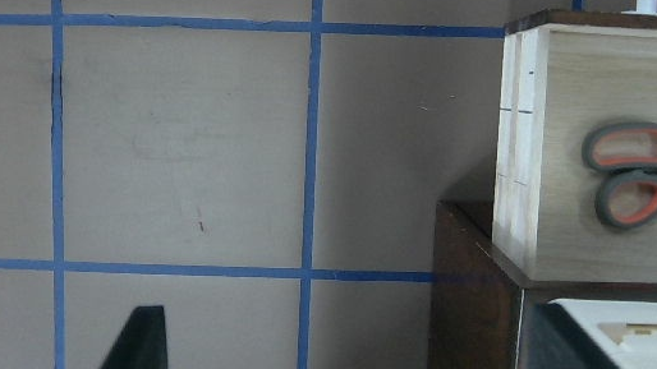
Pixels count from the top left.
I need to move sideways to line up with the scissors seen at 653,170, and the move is 25 centimetres right.
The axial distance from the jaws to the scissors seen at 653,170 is 27 centimetres.
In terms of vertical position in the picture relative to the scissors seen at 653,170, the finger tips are further down.
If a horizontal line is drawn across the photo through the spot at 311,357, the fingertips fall above it.
